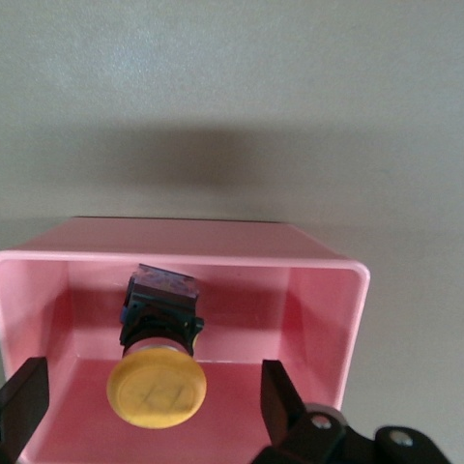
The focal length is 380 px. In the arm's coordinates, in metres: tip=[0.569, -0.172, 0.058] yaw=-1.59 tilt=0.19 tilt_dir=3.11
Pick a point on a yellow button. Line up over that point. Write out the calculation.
Yellow button: at (158, 384)
Going straight down, the gripper lands at: (158, 369)
Error right in the image ≈ 0.001 m
Error up in the image ≈ 0.010 m (measured in the arm's xy plane; from this camera angle, the point appears below the landing spot)
Image right, in the arm's axes = (cos(yaw), sin(yaw)) = (cos(-1.59), sin(-1.59)) = (-0.019, -1.000)
Image up, in the arm's axes = (-sin(yaw), cos(yaw)) = (1.000, -0.019)
Move = error right × image right + error up × image up = 0.001 × (-0.019, -1.000) + 0.010 × (1.000, -0.019) = (0.010, -0.001) m
Target = tip + move = (0.569, -0.172) + (0.010, -0.001) = (0.579, -0.173) m
Length of the move = √(0.010² + (-0.001)²) = 0.010 m
Lined up already (within 0.02 m)? 0.010 < 0.02, so yes
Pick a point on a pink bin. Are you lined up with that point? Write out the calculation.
Pink bin: at (282, 299)
Going straight down, the gripper lands at: (158, 369)
Error right in the image ≈ 0.070 m
Error up in the image ≈ 0.002 m
Image right, in the arm's axes = (cos(yaw), sin(yaw)) = (cos(-1.59), sin(-1.59)) = (-0.019, -1.000)
Image up, in the arm's axes = (-sin(yaw), cos(yaw)) = (1.000, -0.019)
Move = error right × image right + error up × image up = 0.070 × (-0.019, -1.000) + 0.002 × (1.000, -0.019) = (0.001, -0.070) m
Target = tip + move = (0.569, -0.172) + (0.001, -0.070) = (0.570, -0.242) m
Length of the move = √(0.001² + (-0.070)²) = 0.070 m
Lined up (within 0.02 m)? 0.070 ≥ 0.02, so no
